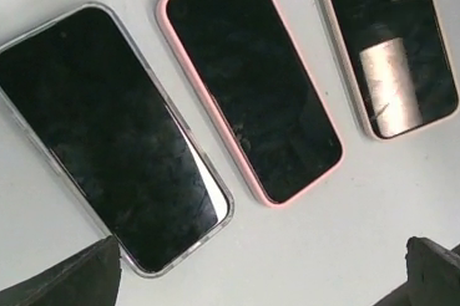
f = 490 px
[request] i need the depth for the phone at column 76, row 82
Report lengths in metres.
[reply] 0.261 metres
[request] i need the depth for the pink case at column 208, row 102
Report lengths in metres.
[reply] 0.297 metres
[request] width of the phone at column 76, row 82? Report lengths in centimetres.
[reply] 7.1 centimetres
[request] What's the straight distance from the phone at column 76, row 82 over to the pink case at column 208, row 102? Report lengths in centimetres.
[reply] 7.6 centimetres
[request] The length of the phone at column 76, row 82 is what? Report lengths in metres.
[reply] 0.149 metres
